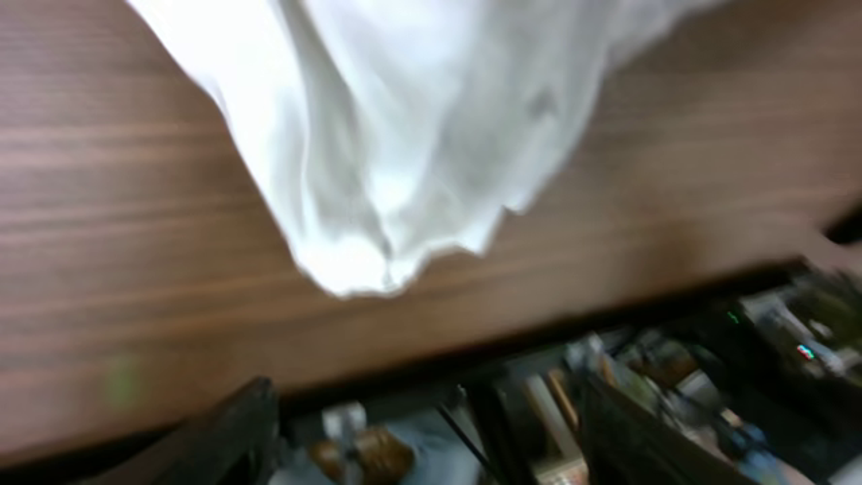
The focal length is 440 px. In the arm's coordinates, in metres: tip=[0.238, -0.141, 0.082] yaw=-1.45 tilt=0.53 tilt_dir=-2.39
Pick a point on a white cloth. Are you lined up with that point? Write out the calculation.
White cloth: at (406, 105)
Spot straight below the gripper: (340, 138)
Error right in the image ≈ 0.024 m
Error up in the image ≈ 0.008 m
Image right, in the arm's axes = (cos(yaw), sin(yaw)) = (cos(-1.45), sin(-1.45)) = (0.121, -0.993)
Image up, in the arm's axes = (-sin(yaw), cos(yaw)) = (0.993, 0.121)
Move = error right × image right + error up × image up = 0.024 × (0.121, -0.993) + 0.008 × (0.993, 0.121) = (0.011, -0.023) m
Goal = tip + move = (0.238, -0.141) + (0.011, -0.023) = (0.249, -0.164) m
Length of the move = √(0.011² + (-0.023)²) = 0.025 m
Lined up (within 0.02 m)? 0.025 ≥ 0.02, so no
